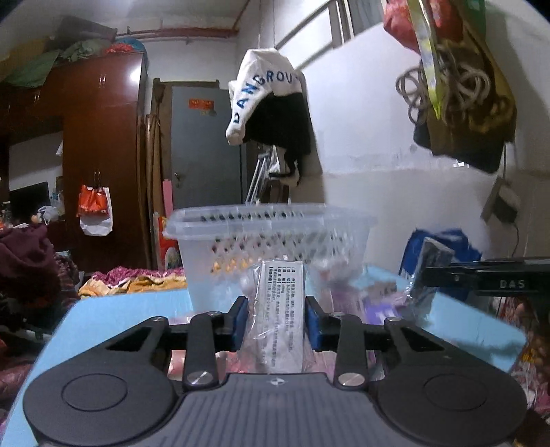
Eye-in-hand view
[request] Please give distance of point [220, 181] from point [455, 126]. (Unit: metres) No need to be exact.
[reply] As the crow flies, point [220, 181] to point [455, 126] is 2.5 m.
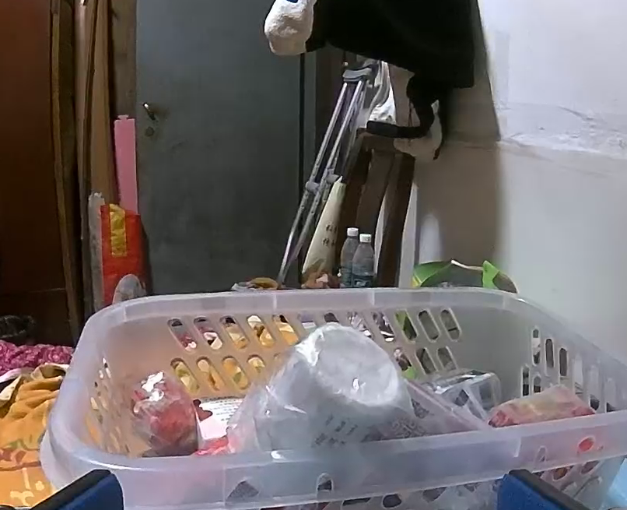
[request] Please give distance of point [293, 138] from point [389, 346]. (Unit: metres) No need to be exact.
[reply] As the crow flies, point [293, 138] to point [389, 346] is 2.4 m.
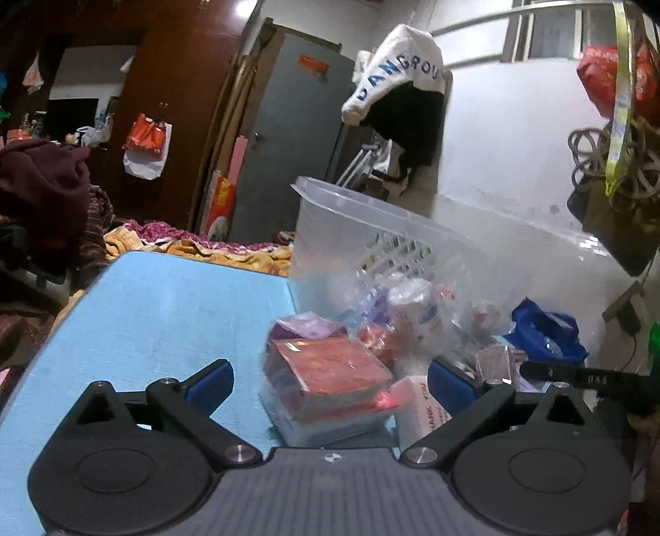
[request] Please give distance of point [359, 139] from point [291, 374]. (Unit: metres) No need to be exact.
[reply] As the crow flies, point [359, 139] to point [291, 374] is 2.5 m.
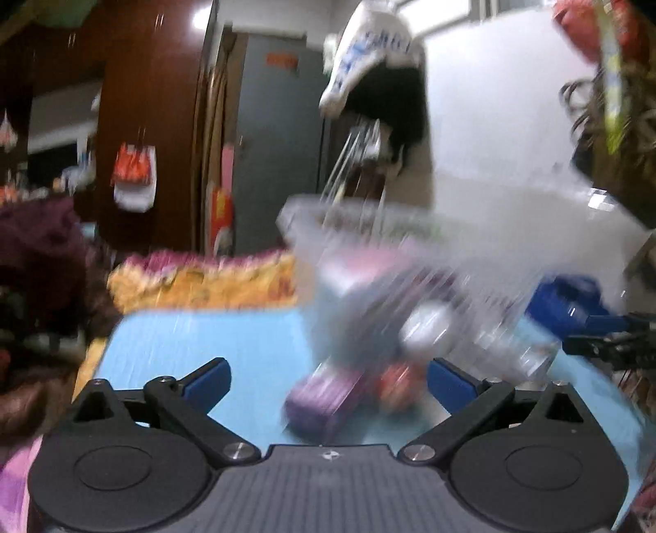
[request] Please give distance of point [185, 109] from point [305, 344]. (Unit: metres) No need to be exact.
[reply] As the crow flies, point [185, 109] to point [305, 344] is 2.2 m.
